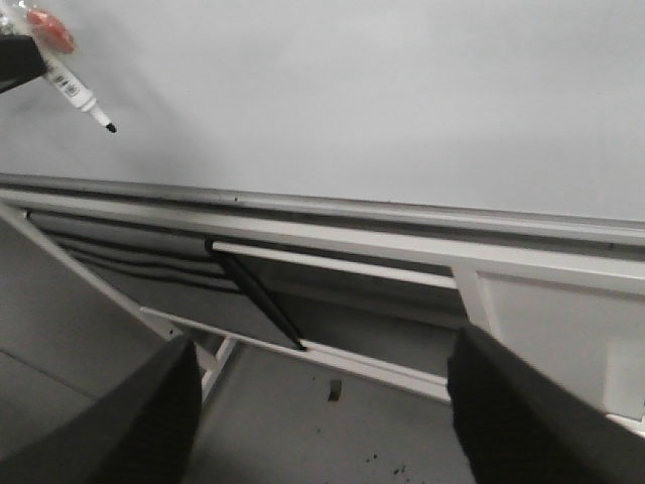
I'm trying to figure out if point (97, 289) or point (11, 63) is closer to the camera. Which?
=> Looks like point (11, 63).
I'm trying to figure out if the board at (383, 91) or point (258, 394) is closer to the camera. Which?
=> Looks like the board at (383, 91).
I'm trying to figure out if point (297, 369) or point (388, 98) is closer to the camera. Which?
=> Looks like point (388, 98).
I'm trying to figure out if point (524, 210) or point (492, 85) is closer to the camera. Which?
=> Looks like point (492, 85).
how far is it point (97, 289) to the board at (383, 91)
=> Best guess: 96.5 cm.
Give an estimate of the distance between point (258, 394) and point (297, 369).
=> Somewhere around 12.3 cm.
